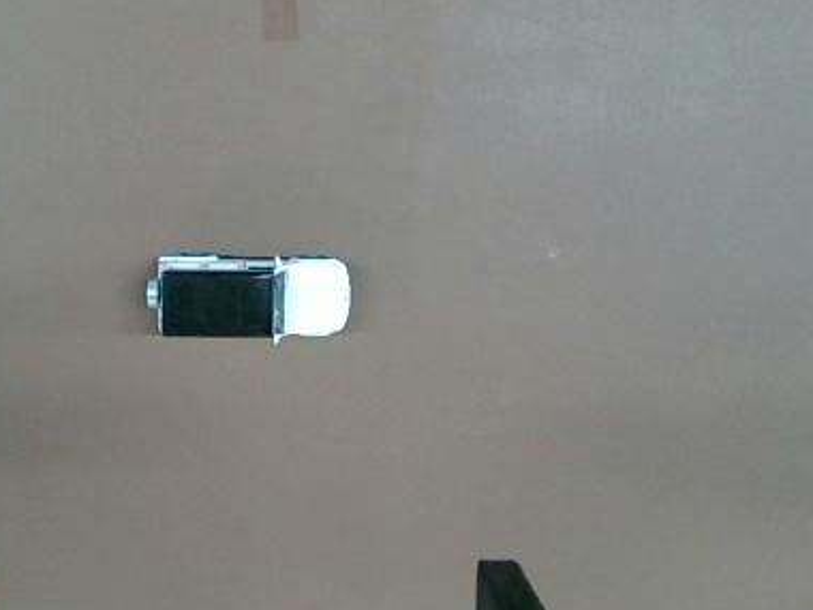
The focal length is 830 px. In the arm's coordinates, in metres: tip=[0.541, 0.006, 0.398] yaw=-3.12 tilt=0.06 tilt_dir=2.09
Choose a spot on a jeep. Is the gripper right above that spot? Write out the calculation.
Jeep: pixel (251, 300)
Where the gripper would land: (255, 284)
Gap right in the image ≈ -0.003 m
Gap up in the image ≈ -0.010 m
Image right, in the arm's axes = (cos(yaw), sin(yaw)) = (cos(-3.12), sin(-3.12)) = (-1.000, -0.022)
Image up, in the arm's axes = (-sin(yaw), cos(yaw)) = (0.022, -1.000)
Move = gap right * image right + gap up * image up = -0.003 * (-1.000, -0.022) + (-0.010) * (0.022, -1.000) = (0.003, 0.010) m
Target = tip + move = (0.541, 0.006) + (0.003, 0.010) = (0.544, 0.016) m
Length of the move = sqrt(0.003^2 + 0.010^2) = 0.010 m
Lined up (within 0.02 m)? 0.010 < 0.02, so yes
